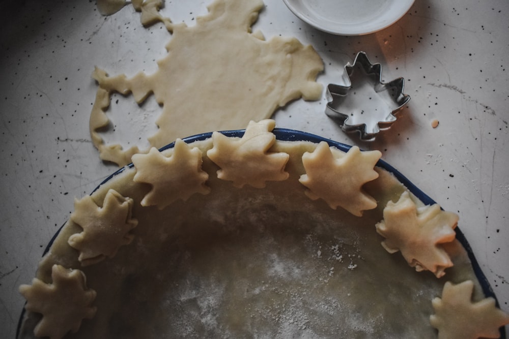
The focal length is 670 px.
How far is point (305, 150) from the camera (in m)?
0.333
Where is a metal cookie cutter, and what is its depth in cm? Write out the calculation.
Position in the image: (366, 98)
Opposite edges: (340, 125), (399, 77)
Span in the image = sqrt((399 - 340)^2 + (125 - 77)^2) = 76 px
Actual span ≈ 4.4 cm
Depth = focal length * actual span / span in the image = 670 * 4.4 / 76 = 38.8 cm
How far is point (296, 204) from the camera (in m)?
0.364
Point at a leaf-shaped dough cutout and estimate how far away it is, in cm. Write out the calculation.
Position in the image: (418, 234)
Opposite edges: (386, 206), (452, 262)
Span in the image = sqrt((452 - 386)^2 + (262 - 206)^2) = 87 px
Actual span ≈ 4.2 cm
Depth = focal length * actual span / span in the image = 670 * 4.2 / 87 = 32.3 cm
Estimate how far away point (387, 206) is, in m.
0.327
